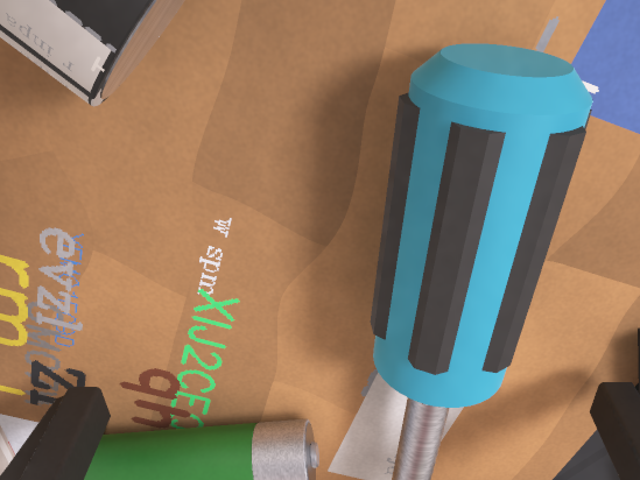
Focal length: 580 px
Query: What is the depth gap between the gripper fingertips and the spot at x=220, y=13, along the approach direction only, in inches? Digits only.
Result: 0.3
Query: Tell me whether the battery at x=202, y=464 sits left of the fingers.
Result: Yep.
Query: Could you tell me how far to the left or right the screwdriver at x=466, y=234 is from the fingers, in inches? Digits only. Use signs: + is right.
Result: 0.5
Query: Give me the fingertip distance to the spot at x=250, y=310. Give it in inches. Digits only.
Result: 1.0
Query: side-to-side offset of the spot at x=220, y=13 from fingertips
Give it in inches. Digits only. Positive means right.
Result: -0.7
